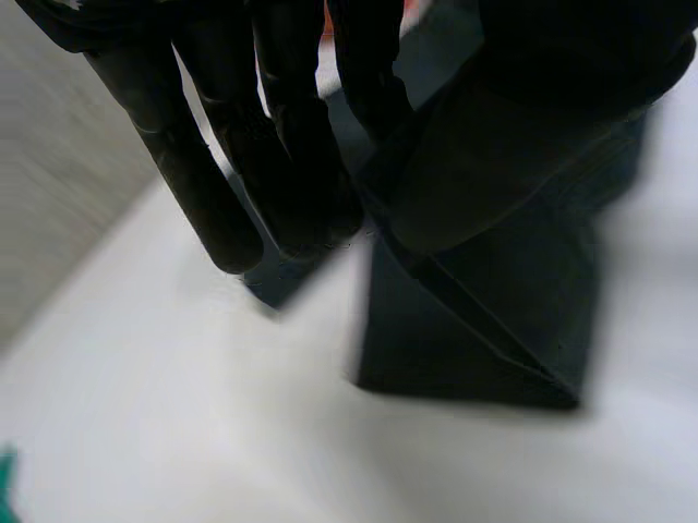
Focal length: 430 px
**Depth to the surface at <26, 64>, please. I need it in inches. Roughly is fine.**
24 in

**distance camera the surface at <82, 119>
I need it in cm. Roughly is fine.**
65 cm

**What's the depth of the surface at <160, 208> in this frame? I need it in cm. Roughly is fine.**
66 cm

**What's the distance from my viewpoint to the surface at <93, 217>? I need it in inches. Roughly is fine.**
27 in

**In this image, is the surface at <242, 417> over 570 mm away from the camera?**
nope

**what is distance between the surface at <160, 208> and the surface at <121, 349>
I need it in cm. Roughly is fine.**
28 cm

